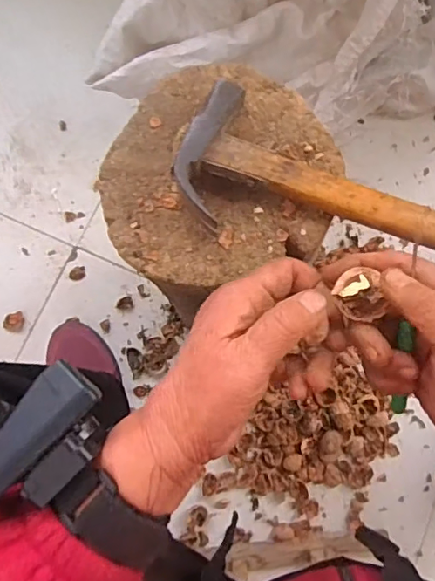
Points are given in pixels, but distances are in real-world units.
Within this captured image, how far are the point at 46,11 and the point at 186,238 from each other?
2.264 feet

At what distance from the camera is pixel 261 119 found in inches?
13.53

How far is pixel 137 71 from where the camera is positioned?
2.050 ft

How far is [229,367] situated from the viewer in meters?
0.26

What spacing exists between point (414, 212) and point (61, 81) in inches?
26.87

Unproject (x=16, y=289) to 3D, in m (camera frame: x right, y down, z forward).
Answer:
(-0.286, -0.005, 0.786)

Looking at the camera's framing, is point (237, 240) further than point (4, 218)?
No

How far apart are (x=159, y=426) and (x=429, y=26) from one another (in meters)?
0.73

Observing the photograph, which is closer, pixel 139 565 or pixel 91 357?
pixel 139 565

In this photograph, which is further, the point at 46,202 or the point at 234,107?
the point at 46,202

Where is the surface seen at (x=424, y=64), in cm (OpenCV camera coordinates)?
(30.1, -32.7, 71.6)

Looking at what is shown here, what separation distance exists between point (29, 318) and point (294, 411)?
1.289 feet

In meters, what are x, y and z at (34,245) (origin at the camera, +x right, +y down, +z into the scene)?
(-0.266, -0.068, 0.794)

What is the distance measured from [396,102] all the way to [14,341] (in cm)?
65.5

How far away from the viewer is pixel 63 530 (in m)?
0.26

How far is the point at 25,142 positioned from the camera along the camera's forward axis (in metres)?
0.81

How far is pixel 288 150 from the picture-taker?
0.34m

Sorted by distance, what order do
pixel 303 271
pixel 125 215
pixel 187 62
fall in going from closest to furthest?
pixel 303 271 → pixel 125 215 → pixel 187 62

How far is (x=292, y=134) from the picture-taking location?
0.34m

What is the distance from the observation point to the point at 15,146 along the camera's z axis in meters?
0.81

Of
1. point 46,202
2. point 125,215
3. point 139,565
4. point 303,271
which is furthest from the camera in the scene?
point 46,202

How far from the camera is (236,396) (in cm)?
25.7

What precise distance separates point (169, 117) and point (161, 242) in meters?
0.09
